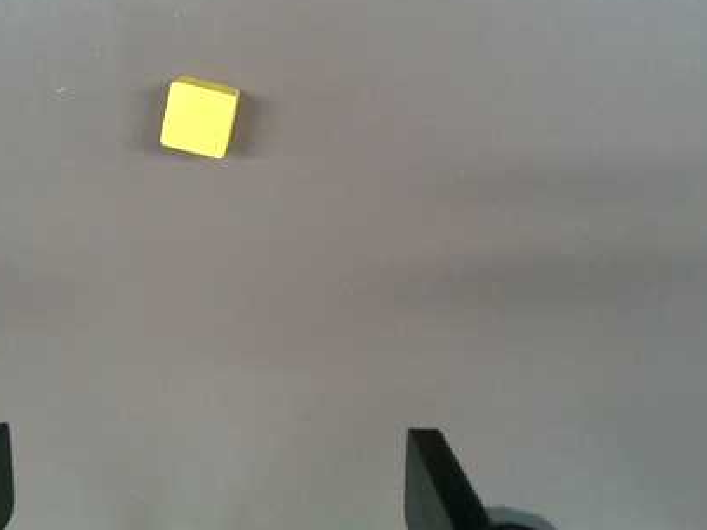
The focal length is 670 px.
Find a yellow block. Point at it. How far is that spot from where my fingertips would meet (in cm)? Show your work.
Where the fingertips would meet: pixel (215, 445), depth ≈ 16.4 cm
Yellow block: pixel (198, 119), depth ≈ 50.8 cm
Forward = object depth - fingertip depth = 50.8 - 16.4 = 34.4 cm
Right of the fingertips ≈ -3.5 cm
Down from the fingertips ≈ -12.1 cm
Total distance = √(forward² + right² + down²) = √(34.4² + (-3.5)² + (-12.1)²) = 36.6 cm
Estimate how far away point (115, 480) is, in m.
0.652
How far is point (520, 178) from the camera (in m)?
0.559
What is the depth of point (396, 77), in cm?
54.0
